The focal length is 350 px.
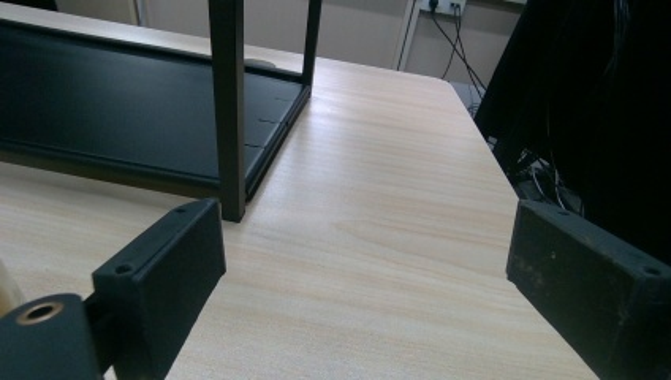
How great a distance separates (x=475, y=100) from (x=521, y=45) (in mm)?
353

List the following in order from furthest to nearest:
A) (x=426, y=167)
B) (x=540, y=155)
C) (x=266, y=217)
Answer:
(x=540, y=155), (x=426, y=167), (x=266, y=217)

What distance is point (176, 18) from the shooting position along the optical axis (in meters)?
1.56

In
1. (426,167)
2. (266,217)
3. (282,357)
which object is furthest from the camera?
(426,167)

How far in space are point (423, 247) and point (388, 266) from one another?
30 mm

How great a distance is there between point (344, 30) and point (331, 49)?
0.314 feet

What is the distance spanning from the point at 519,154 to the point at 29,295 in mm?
1296

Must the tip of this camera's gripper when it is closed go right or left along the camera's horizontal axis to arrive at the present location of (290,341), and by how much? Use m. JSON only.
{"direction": "left", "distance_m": 0.027}

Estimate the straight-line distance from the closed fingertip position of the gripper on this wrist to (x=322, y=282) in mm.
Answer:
73

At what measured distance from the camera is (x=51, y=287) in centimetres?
14.5

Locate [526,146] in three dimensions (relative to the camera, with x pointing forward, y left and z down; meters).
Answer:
(1.211, -0.674, -0.155)

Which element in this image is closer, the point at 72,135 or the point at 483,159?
the point at 72,135

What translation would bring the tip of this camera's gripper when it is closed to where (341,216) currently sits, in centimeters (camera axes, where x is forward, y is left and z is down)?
(10.4, 0.5, 1.0)

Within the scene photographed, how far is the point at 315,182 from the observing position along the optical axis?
0.24 metres

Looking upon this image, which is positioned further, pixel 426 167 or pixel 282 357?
pixel 426 167

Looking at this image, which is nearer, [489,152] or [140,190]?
[140,190]

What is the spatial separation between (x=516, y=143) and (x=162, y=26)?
1.60m

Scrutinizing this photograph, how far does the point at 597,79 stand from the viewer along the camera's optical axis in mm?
1039

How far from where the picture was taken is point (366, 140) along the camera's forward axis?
31.1cm

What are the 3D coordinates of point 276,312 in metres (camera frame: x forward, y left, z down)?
(0.153, 0.026, 0.054)

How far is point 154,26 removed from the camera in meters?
1.60

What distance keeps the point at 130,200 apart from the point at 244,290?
0.10m

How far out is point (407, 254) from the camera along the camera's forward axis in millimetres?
199

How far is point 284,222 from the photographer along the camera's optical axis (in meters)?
0.20

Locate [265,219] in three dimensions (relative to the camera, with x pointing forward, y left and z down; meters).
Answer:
(0.204, 0.041, 0.017)

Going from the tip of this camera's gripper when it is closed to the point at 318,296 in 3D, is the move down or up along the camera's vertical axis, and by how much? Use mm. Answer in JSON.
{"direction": "down", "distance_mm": 44}

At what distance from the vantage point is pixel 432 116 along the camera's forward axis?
1.257ft
